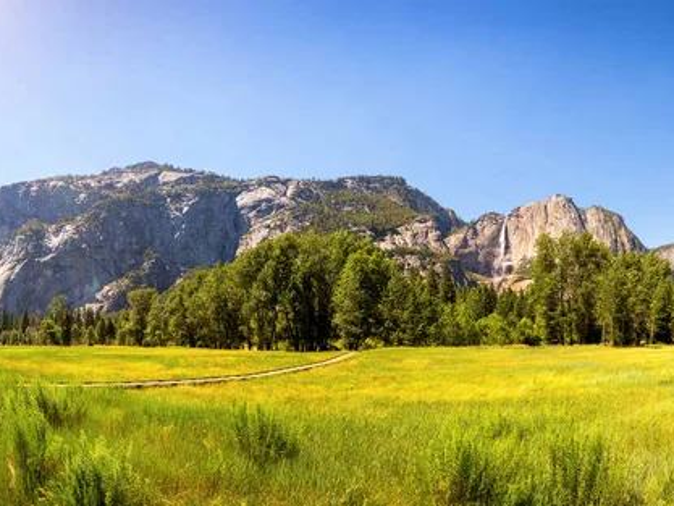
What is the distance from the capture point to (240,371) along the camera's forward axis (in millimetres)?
31422

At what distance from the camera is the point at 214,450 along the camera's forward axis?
24.9 feet

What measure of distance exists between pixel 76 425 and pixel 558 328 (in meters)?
85.0

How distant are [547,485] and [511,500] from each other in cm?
79

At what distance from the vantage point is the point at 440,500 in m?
6.77

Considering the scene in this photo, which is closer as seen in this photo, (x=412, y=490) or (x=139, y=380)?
(x=412, y=490)

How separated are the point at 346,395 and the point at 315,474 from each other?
505 inches

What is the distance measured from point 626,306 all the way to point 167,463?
251ft

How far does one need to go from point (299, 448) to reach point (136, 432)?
9.72 ft

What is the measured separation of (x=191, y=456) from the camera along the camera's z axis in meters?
7.15

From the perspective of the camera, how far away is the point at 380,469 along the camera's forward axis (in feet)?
24.9

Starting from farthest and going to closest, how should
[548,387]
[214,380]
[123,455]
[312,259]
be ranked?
[312,259] > [214,380] > [548,387] > [123,455]

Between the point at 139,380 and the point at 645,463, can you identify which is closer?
the point at 645,463

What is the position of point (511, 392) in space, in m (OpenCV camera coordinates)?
(7.01, 5.68, 19.77)

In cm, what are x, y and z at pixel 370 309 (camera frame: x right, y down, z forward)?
(484, 857, 7080)

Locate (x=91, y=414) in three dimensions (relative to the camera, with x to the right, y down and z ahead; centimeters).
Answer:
(-537, 354, 970)

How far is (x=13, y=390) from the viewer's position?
30.9 ft

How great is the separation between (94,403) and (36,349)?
5069 cm

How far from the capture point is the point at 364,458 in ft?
26.7

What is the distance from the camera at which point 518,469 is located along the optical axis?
282 inches

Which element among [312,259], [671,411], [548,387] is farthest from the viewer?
[312,259]

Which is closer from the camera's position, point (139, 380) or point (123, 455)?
point (123, 455)

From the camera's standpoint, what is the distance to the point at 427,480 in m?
7.03
